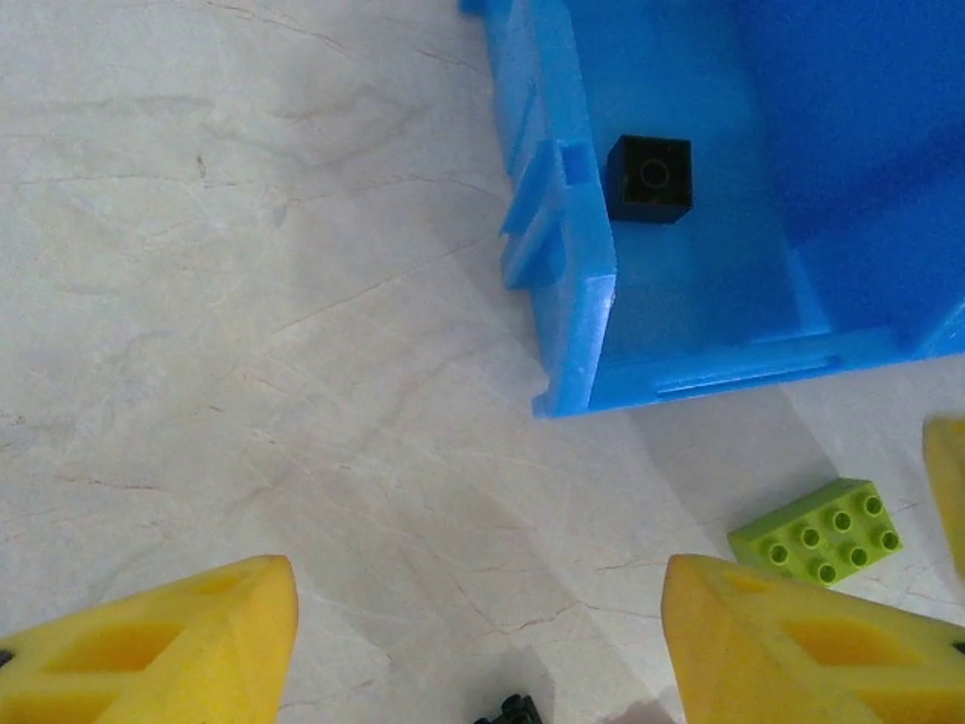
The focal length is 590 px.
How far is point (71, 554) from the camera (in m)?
0.235
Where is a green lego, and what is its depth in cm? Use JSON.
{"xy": [836, 531], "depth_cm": 24.8}
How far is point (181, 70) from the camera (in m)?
0.266
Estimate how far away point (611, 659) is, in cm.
25.2
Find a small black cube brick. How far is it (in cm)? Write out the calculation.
Position in the image: (649, 169)
Endpoints: (649, 138), (649, 222)
Size in the image = 222 - 138 = 84 px
True size ≈ 3.6 cm
Depth = focal length · true size / size in the image = 590 · 3.6 / 84 = 25.3 cm
